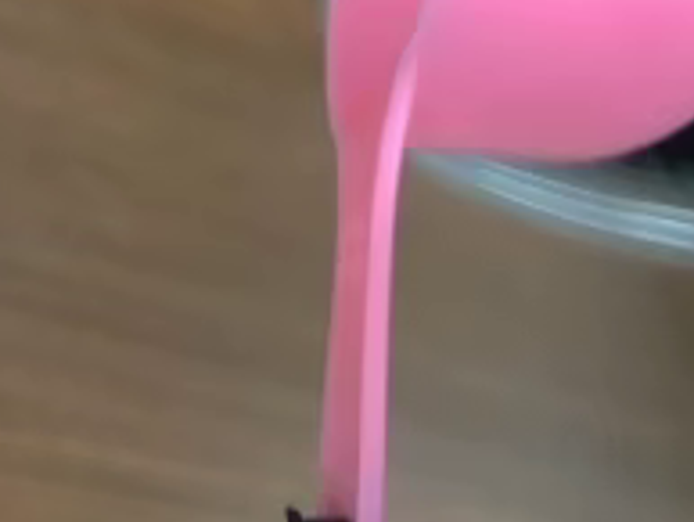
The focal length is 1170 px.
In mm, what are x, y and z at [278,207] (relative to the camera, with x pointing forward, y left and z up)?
(313, 18, 15)

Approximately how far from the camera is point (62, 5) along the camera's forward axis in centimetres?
28.6

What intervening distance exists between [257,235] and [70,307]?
0.052 m

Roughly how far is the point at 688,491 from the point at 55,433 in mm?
192

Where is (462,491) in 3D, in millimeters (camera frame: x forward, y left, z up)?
(347, -34, -66)

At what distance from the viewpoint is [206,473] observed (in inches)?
12.79

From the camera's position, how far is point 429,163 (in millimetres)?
321

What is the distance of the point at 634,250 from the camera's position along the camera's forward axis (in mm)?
344

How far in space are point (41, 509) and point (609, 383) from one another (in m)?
0.166

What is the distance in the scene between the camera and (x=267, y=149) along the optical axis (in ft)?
1.012

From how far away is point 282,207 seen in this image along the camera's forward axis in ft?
1.028

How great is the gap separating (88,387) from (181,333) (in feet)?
0.092

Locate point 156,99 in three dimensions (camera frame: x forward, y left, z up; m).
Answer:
(0.298, 0.049, 0.042)

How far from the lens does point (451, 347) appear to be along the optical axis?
1.099ft

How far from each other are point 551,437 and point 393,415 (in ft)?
0.164

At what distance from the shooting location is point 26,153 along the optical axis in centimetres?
29.3

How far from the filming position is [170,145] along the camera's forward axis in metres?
0.302
